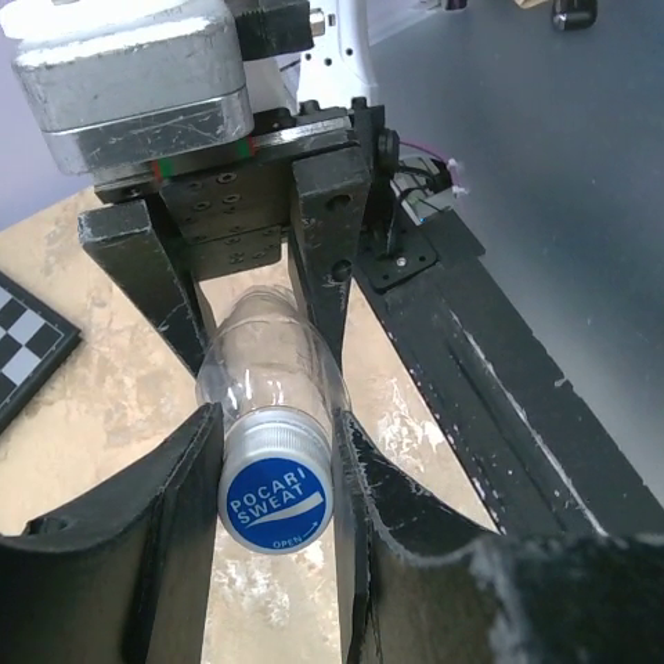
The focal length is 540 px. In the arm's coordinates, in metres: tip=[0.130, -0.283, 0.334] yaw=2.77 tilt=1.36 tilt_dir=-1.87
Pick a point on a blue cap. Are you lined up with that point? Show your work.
Blue cap: pixel (277, 495)
Going straight down, the gripper lands at: (277, 425)
Gap right in the image: about 0.003 m
Gap up in the image: about -0.021 m
Image right, in the arm's axes = (cos(yaw), sin(yaw)) = (cos(2.77), sin(2.77)) = (-0.932, 0.363)
Image up, in the arm's axes = (-sin(yaw), cos(yaw)) = (-0.363, -0.932)
Move = gap right * image right + gap up * image up = 0.003 * (-0.932, 0.363) + (-0.021) * (-0.363, -0.932) = (0.005, 0.021) m
Target = tip + move = (0.130, -0.283) + (0.005, 0.021) = (0.135, -0.262) m
Length of the move = sqrt(0.005^2 + 0.021^2) = 0.022 m
Lined up (within 0.02 m)? 0.022 >= 0.02, so no
